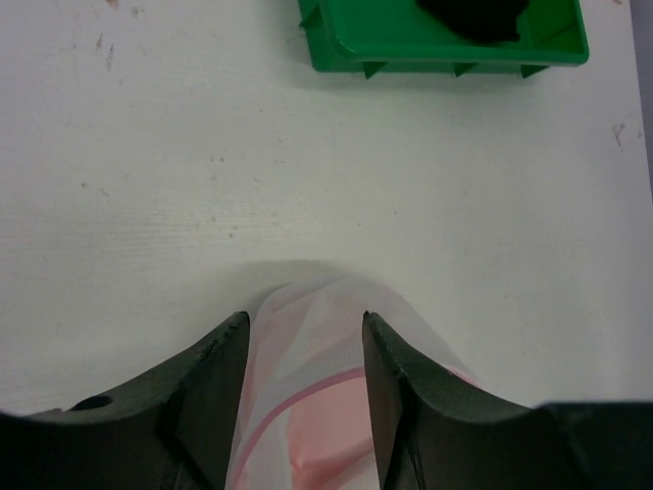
Could you estimate how far the point at (x=487, y=212) is from the camera? -> 45.2 cm.
Could you estimate how far the bag at pixel (x=307, y=409) is from the camera? -> 29.6 cm.
Could you estimate how far the point at (x=90, y=240) is from the camera? -> 25.8 cm.
